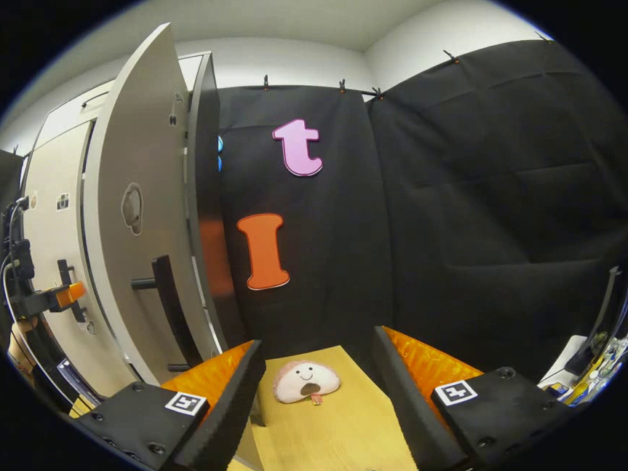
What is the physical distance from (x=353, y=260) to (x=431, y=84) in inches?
41.46

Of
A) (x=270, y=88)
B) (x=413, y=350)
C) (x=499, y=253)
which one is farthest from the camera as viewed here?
(x=270, y=88)

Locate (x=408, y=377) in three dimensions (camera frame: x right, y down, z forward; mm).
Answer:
(45, 75, 84)

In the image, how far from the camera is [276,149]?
0.918 m

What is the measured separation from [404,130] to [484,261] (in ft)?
2.572

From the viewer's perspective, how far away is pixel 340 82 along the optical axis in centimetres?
106.3

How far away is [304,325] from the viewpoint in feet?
3.126

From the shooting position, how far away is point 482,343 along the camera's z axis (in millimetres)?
689

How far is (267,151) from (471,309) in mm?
1137

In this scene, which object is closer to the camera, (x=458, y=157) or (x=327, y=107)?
(x=458, y=157)

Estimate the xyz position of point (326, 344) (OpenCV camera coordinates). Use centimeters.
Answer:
(5.9, 58.5, 99.2)

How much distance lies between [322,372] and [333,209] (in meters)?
0.742

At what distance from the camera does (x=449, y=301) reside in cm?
86.2

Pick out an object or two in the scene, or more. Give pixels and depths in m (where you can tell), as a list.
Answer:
- round plush toy (305, 381): 0.494 m
- wooden floor (327, 439)

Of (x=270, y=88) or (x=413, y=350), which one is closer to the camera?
(x=413, y=350)

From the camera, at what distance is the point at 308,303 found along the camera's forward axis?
0.965 m

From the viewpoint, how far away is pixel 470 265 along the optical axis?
0.783 metres

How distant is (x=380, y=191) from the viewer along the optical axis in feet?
3.651
